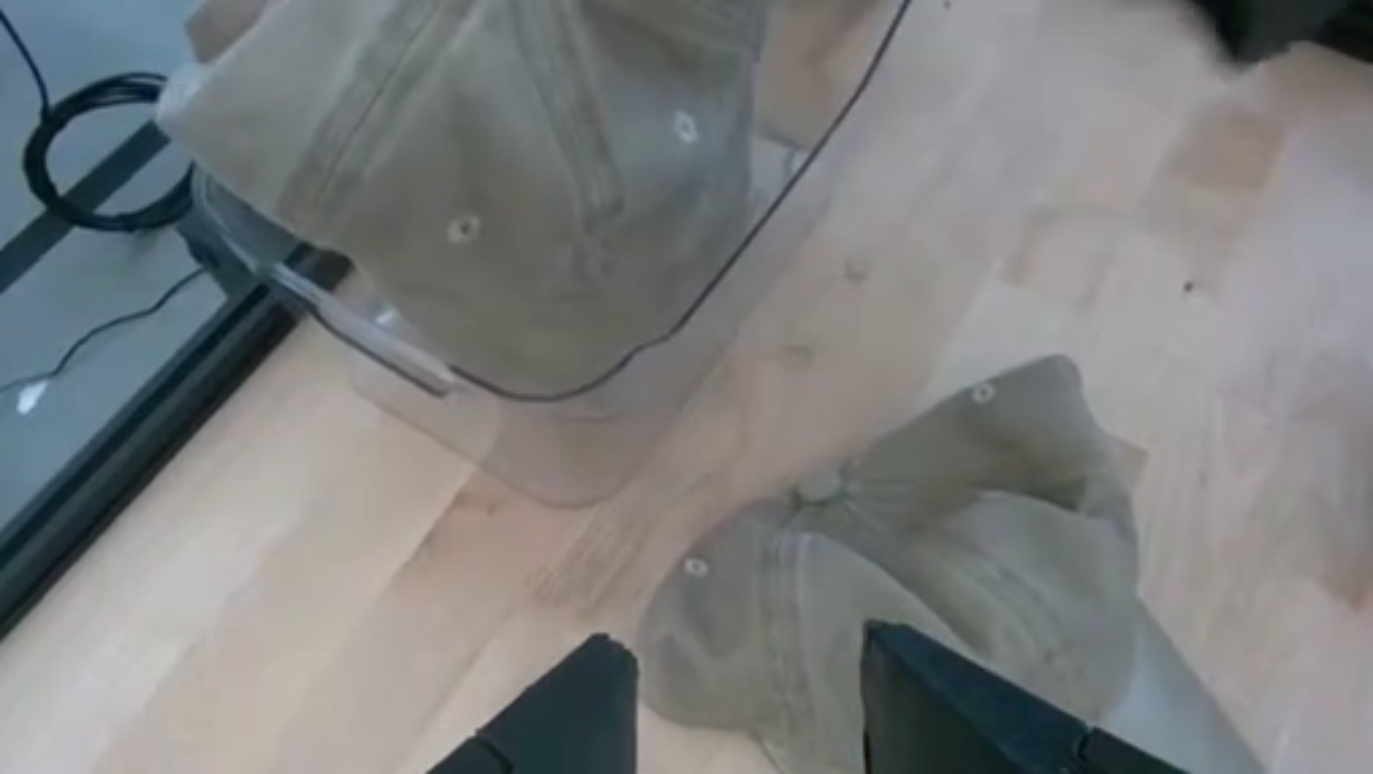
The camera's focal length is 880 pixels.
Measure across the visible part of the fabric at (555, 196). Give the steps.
Real span ≈ 14.6 cm
Opposite edges: (240, 196), (747, 196)
Span in the image = 747 - 240 = 507 px
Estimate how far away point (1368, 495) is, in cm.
35.9
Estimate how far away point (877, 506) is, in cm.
32.0
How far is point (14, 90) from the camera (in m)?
1.65
